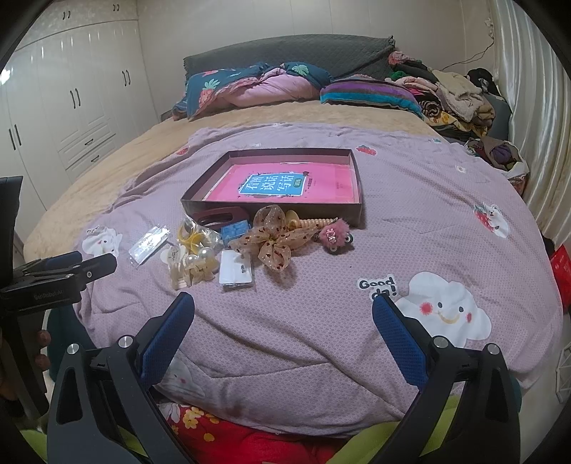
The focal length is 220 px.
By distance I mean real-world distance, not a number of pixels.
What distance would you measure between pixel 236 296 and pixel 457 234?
0.348 meters

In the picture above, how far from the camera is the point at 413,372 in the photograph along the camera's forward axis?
63mm

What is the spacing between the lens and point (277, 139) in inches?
24.57

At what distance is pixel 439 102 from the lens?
3.670 ft

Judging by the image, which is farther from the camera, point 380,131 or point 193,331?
point 380,131

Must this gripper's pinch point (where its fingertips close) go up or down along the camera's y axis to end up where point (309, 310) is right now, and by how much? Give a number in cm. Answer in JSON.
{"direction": "down", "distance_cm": 4.6}

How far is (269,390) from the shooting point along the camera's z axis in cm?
19.2

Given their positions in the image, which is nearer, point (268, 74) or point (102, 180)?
point (102, 180)

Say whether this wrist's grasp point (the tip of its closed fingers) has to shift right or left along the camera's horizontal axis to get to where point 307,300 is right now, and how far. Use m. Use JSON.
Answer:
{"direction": "right", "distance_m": 0.026}

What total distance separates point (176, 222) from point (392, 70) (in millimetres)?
2213

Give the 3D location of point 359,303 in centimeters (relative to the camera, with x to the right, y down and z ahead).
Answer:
(8.5, 7.7, 22.7)

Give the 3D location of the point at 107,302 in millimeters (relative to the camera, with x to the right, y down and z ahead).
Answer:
(-284, 110, 254)

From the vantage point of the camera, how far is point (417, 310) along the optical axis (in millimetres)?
205

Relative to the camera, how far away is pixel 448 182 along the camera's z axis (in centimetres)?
37.8

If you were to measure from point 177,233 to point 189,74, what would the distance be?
7.926ft

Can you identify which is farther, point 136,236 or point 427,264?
point 136,236

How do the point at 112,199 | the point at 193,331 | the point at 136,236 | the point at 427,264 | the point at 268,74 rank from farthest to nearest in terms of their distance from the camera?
the point at 268,74, the point at 112,199, the point at 136,236, the point at 427,264, the point at 193,331

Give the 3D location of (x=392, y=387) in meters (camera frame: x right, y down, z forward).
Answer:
(0.108, 0.151, 0.157)

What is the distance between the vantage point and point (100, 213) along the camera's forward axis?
43.2 cm

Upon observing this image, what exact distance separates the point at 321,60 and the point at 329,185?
75.71 inches

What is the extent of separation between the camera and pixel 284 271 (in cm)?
27.1

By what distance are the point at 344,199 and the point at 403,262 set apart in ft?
0.517

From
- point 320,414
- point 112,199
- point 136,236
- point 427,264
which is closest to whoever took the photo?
point 320,414

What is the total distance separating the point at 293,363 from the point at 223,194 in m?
0.335

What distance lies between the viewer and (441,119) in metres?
1.165

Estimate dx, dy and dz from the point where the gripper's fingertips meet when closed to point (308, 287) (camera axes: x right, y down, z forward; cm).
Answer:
(2.8, 2.5, 12.1)

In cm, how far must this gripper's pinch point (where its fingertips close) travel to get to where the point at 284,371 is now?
12.5
